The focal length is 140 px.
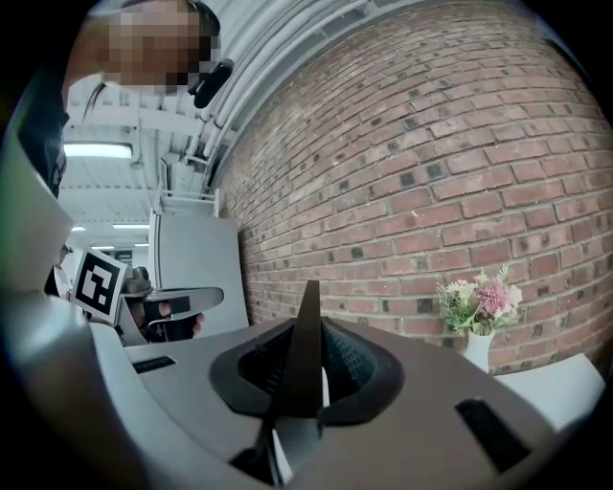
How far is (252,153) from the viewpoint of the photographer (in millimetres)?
1027

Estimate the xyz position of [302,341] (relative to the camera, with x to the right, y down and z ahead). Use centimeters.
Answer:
(-0.5, 6.5, 8.7)

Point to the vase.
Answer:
(478, 350)

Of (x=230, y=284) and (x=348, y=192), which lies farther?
(x=230, y=284)

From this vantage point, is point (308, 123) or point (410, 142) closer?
point (410, 142)

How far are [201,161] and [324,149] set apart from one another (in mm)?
1944

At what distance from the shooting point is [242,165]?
1.157 metres

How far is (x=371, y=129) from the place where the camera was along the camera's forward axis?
16.23 inches

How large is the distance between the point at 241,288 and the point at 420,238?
3.400ft

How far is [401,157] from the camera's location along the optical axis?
14.11 inches

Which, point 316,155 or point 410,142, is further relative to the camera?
point 316,155

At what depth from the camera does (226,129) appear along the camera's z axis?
112.7 cm

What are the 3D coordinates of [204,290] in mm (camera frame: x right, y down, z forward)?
(-147, 64, 173)

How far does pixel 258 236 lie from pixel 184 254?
0.471 m

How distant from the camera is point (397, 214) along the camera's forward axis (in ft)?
1.245

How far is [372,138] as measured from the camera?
415 millimetres

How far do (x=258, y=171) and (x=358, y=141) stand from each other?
74.8 centimetres

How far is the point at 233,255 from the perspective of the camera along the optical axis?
942 mm
